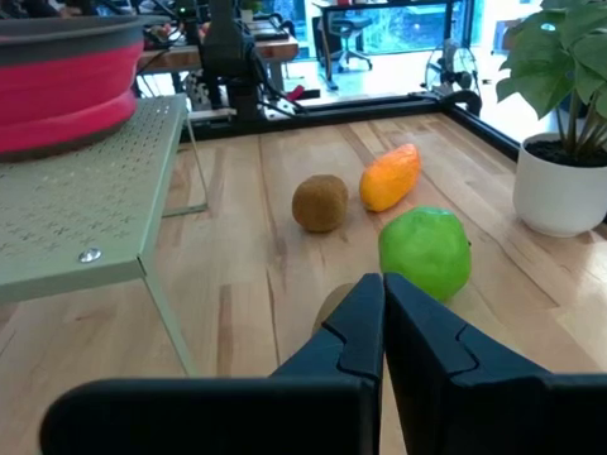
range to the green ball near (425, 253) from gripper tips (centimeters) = 20.4
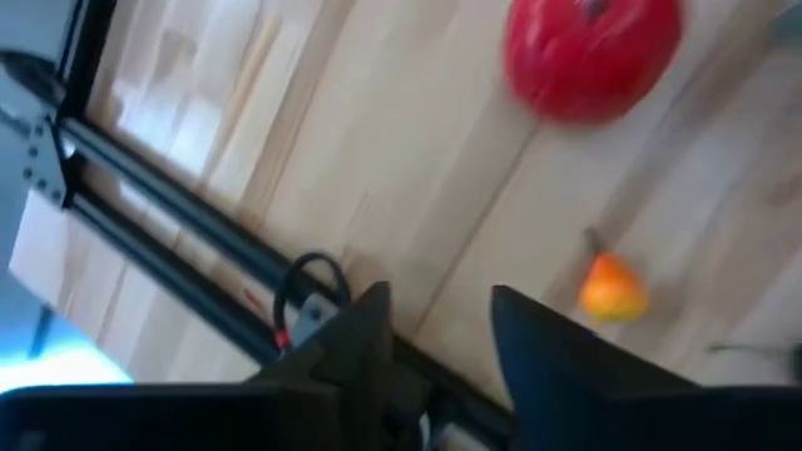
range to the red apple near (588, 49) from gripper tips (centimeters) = 12.6
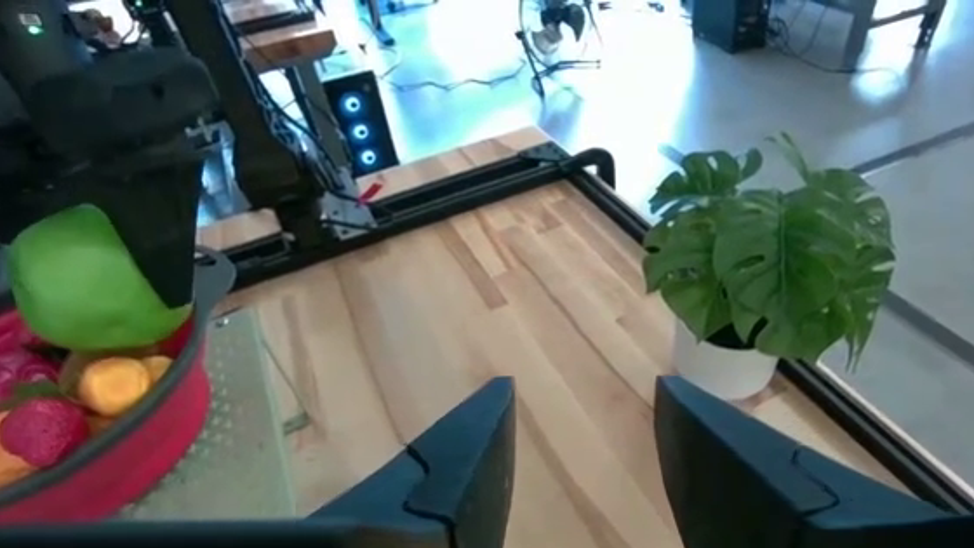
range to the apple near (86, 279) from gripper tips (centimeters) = 28.2
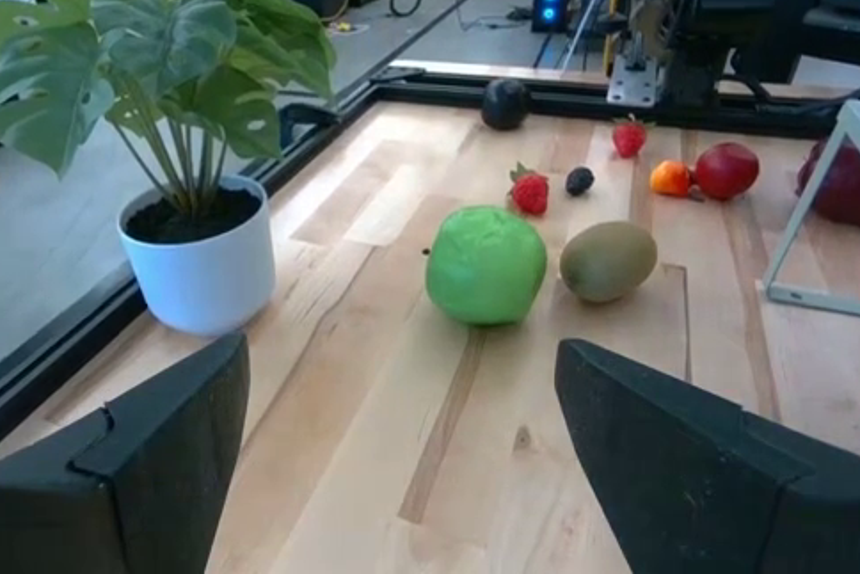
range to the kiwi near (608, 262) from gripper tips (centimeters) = 31.1
